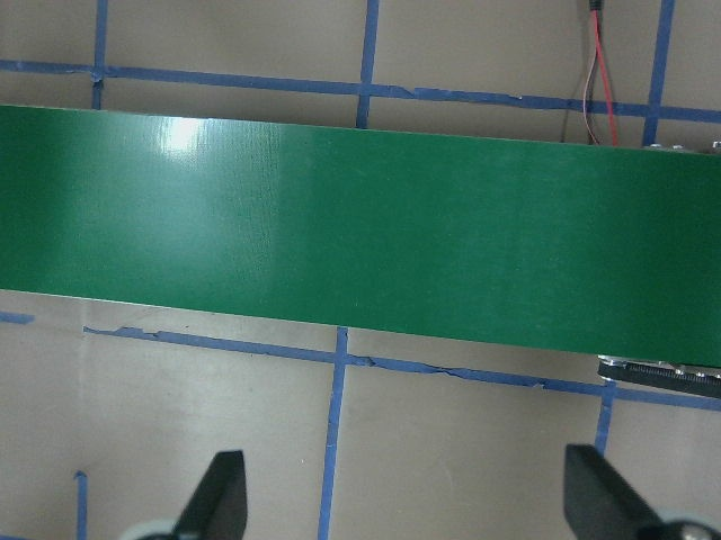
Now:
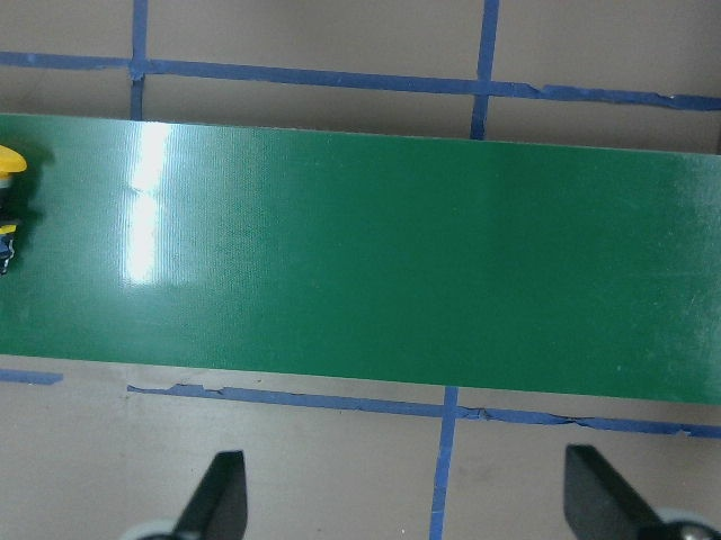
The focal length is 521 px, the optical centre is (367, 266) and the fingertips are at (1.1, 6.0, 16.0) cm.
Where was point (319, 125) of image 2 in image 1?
[236, 118]
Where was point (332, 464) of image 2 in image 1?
[244, 399]
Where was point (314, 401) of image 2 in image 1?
[230, 345]
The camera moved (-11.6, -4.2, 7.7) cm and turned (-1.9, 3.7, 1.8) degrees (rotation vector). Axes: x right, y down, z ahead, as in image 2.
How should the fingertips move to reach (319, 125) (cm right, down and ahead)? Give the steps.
In image 1: (236, 118)
Lens distortion: small
Without the rotation = (236, 118) rotated by (1.9, -3.7, -1.8) degrees = (193, 101)
Shift in x = 193 - 319 = -126 px
Pixels from centre = 193 - 367 = -174 px
Depth = (focal length * move right - pixels from centre * move ahead) / shift = (521 * (-11.6) - (-174) * 7.7) / (-126) = (-6043.6 - (-1339.8)) / (-126) = -4703.8 / (-126) = 37.3 cm
Right of the camera = (x - centre x) * depth / focal length = (319 - 367) * 37.3 / 521 = -3.4 cm
Down from the camera = (y - centre y) * depth / focal length = (125 - 266) * 37.3 / 521 = -10.1 cm
Offset = (right, down, depth) - fingertips = (-3.4, -10.1, 37.3) - (1.1, 6.0, 16.0) = (-4.5, -16.1, 21.3) cm
Is that point where the fingertips would close? no
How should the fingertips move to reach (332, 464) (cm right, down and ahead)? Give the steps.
In image 1: (244, 399)
Lens distortion: small
Without the rotation = (244, 399) rotated by (1.9, -3.7, -1.8) degrees = (213, 387)
Shift in x = 213 - 332 = -119 px
Pixels from centre = 213 - 367 = -154 px
Depth = (focal length * move right - pixels from centre * move ahead) / shift = (521 * (-11.6) - (-154) * 7.7) / (-119) = (-6043.6 - (-1185.8)) / (-119) = -4857.8 / (-119) = 40.8 cm
Right of the camera = (x - centre x) * depth / focal length = (332 - 367) * 40.8 / 521 = -2.7 cm
Down from the camera = (y - centre y) * depth / focal length = (464 - 266) * 40.8 / 521 = 15.5 cm
Offset = (right, down, depth) - fingertips = (-2.7, 15.5, 40.8) - (1.1, 6.0, 16.0) = (-3.8, 9.5, 24.8) cm
Is that point where the fingertips would close? no
